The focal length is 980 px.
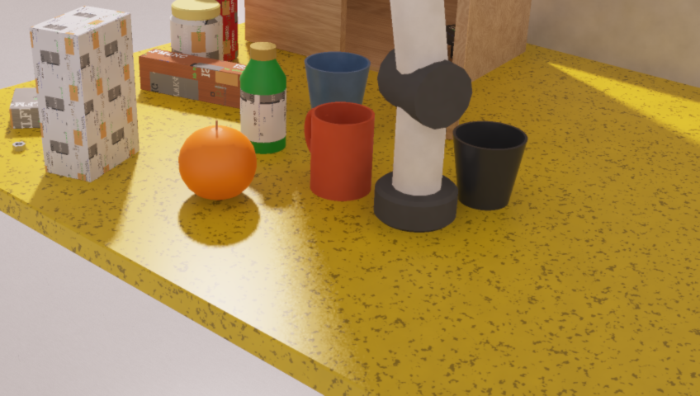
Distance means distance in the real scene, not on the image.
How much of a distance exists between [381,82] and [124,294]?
146.1 centimetres

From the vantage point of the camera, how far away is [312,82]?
1208mm

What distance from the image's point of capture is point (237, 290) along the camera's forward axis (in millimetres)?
888

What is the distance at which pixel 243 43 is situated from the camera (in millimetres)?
1534

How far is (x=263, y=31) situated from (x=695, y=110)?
64.2 cm

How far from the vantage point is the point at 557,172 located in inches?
45.04

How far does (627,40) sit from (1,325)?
4.787ft

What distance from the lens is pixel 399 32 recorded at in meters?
0.92

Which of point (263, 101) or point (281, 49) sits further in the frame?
point (281, 49)

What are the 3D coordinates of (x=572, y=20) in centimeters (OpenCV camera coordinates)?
(34.4, -27.5, 152.2)

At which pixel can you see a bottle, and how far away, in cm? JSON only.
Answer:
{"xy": [263, 100], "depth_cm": 112.9}

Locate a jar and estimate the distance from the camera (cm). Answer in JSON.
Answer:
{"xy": [196, 28], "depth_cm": 132.5}

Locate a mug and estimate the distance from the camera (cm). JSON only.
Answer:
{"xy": [340, 150], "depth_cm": 103.0}

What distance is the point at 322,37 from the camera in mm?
1452

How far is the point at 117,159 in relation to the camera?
111.4cm

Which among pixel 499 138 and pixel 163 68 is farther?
pixel 163 68

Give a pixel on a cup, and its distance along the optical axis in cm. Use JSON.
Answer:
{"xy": [334, 82], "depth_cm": 119.2}

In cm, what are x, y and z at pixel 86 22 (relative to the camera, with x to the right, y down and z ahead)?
(-27.9, -18.6, 104.2)

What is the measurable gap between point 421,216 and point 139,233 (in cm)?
28.2

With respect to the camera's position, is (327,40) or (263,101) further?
(327,40)

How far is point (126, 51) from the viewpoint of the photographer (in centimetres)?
108.8
